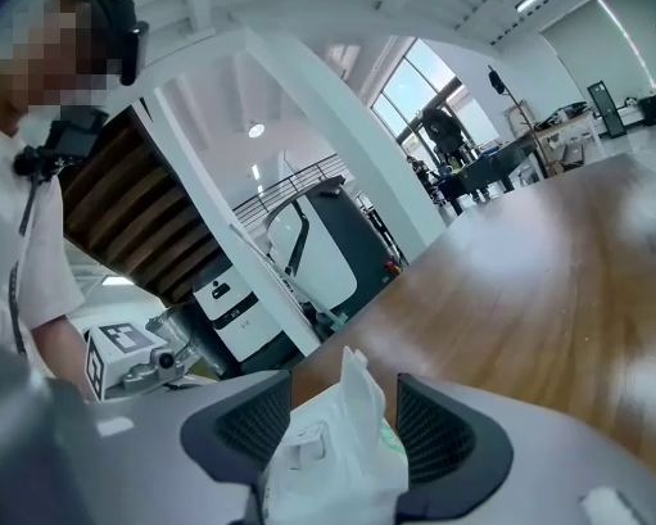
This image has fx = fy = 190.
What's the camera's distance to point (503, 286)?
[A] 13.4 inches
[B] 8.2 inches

B

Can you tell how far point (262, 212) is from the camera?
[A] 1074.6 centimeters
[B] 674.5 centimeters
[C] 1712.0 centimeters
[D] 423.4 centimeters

B

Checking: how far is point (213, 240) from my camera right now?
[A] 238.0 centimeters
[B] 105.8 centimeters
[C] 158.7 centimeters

A

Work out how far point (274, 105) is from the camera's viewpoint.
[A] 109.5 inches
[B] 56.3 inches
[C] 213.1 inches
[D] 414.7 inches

C

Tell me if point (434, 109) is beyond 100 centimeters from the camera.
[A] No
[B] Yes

B

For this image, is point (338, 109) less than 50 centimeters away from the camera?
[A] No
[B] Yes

A

